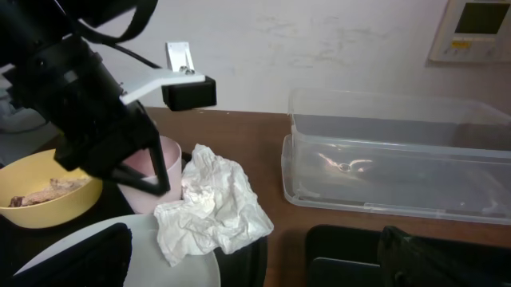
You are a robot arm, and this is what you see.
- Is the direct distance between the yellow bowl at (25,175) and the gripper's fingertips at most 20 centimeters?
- no
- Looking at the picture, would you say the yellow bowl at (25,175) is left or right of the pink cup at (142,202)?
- left
